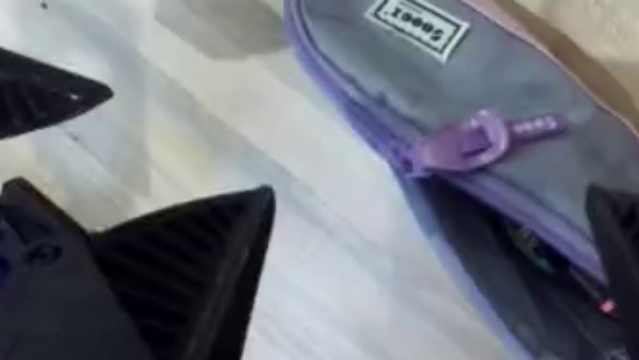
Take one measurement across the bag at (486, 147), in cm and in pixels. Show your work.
Real size ≈ 8.4 cm
Edge pixels: (420, 222), (558, 67)
Apparent size = √((558 − 420)² + (222 − 67)²) = 208 px
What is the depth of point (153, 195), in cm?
45.5
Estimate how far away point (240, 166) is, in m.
0.417
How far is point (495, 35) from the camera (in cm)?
28.3
